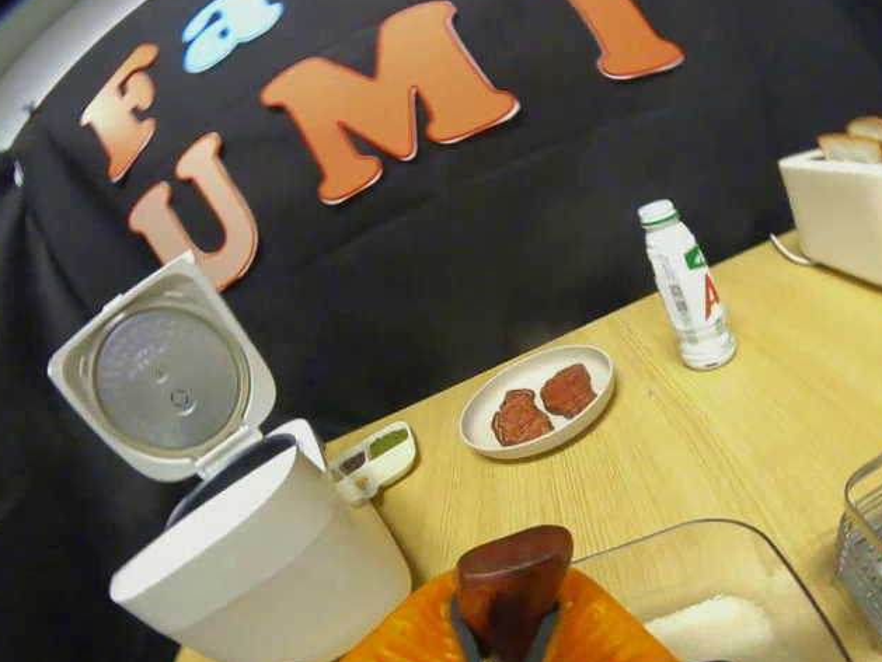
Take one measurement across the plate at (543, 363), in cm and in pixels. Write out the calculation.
Real size ≈ 19.2 cm
Edge pixels: (464, 441), (611, 367)
Size in pixels = √((611 - 464)² + (441 - 367)²) = 165 px
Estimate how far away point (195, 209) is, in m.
0.662
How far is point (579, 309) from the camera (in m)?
0.731
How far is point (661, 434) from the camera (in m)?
0.372
